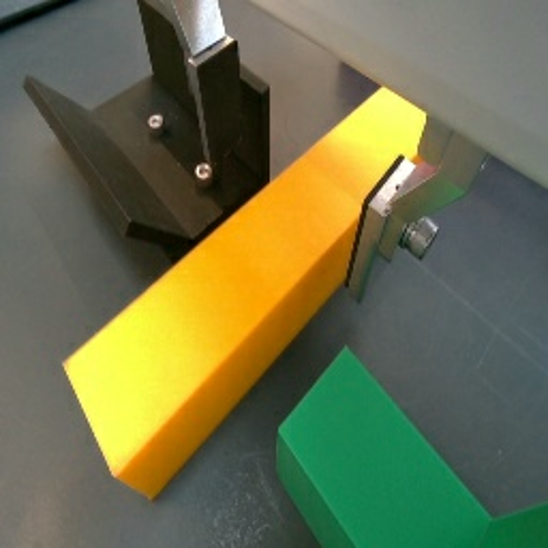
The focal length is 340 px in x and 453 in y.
3D distance between pixel (x=279, y=95) and pixel (x=95, y=302) - 7 inches
proximity winner pixel (x=95, y=302) vs pixel (x=279, y=95) - pixel (x=95, y=302)
dist pixel (x=99, y=142) to pixel (x=176, y=465) - 6 inches
